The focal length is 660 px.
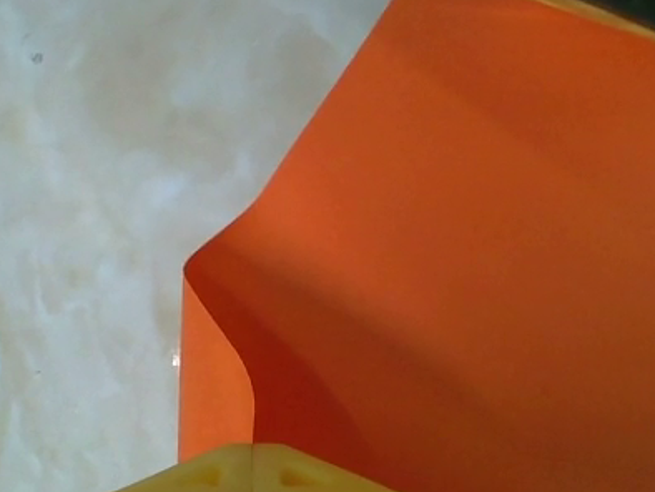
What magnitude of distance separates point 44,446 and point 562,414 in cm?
12.0

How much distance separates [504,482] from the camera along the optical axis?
0.382 feet

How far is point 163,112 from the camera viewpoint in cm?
16.3

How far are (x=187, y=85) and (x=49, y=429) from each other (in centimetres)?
9.4

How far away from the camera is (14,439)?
0.16 meters

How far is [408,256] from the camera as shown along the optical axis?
0.13 meters

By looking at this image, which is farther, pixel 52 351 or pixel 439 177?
pixel 52 351

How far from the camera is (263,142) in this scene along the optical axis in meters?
0.15

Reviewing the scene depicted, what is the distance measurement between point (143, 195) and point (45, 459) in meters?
0.07

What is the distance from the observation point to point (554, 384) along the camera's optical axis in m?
0.12

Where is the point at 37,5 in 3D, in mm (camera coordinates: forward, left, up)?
(189, 88, 74)

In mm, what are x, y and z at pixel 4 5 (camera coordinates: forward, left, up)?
(195, 102, 76)

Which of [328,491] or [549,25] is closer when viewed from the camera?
[328,491]

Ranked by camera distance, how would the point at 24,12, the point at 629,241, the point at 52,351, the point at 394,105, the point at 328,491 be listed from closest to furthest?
the point at 328,491 → the point at 629,241 → the point at 394,105 → the point at 52,351 → the point at 24,12

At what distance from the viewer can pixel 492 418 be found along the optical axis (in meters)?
0.12

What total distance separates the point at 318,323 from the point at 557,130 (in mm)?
58

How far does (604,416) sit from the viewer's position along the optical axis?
113 millimetres

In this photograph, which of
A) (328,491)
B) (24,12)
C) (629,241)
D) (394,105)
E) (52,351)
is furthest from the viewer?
(24,12)

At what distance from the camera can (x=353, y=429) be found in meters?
0.13

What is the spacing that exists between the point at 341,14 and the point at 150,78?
2.09 inches

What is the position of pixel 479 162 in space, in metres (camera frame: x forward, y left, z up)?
(0.127, -0.028, 0.016)

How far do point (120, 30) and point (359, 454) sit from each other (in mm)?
127

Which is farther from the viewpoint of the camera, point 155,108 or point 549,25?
point 155,108
